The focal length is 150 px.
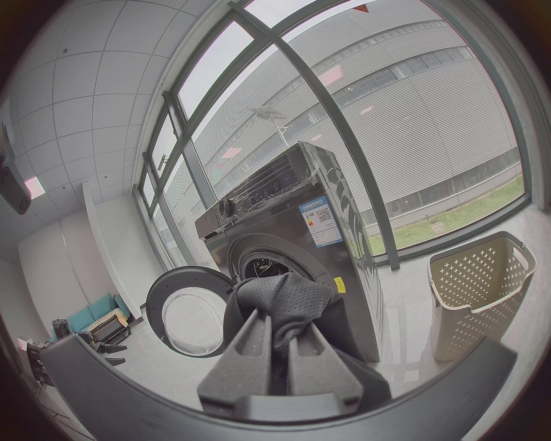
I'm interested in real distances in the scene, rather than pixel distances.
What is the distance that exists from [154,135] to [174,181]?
3.347ft

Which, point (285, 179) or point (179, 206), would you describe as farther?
point (179, 206)

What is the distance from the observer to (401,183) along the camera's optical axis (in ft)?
2.528

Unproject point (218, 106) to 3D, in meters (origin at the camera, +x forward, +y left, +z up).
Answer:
(1.247, 0.596, 1.156)

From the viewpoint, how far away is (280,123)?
103.3 cm

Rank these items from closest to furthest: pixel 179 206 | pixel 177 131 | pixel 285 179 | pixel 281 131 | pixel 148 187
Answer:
pixel 285 179 → pixel 281 131 → pixel 177 131 → pixel 179 206 → pixel 148 187

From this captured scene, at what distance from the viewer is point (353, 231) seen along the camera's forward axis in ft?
1.212

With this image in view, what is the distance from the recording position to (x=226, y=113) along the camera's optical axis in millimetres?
1236

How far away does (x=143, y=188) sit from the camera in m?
2.973

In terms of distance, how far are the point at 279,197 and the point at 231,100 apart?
56.26 inches

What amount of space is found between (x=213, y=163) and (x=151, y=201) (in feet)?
8.393

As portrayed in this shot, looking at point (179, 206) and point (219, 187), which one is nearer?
point (219, 187)

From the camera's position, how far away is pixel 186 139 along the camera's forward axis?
1.546m

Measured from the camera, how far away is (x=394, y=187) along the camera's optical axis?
0.802 meters

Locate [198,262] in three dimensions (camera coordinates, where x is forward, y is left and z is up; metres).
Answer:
(2.532, 1.457, -0.801)

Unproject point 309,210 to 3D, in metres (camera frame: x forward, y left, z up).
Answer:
(0.327, -0.073, 0.021)

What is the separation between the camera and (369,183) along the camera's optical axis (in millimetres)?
763

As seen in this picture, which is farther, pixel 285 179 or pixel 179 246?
pixel 179 246

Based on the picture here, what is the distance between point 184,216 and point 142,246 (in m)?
1.991

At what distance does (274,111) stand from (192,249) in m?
2.547

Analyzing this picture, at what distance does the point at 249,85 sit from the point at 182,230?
2486 millimetres

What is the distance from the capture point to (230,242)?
20.66 inches

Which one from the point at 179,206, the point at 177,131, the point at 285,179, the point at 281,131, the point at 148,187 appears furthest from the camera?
the point at 148,187
